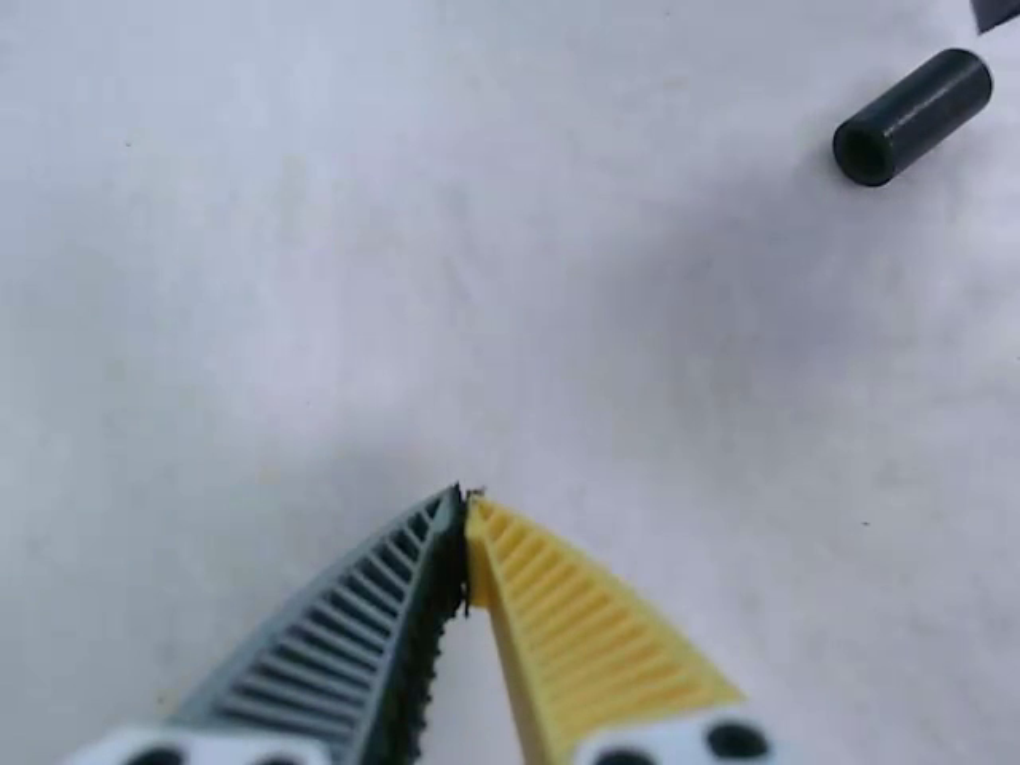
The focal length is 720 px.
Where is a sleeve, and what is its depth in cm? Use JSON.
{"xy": [912, 117], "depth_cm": 16.9}
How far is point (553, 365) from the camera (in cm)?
16.6
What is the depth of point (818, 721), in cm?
14.1
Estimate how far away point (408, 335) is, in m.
0.171
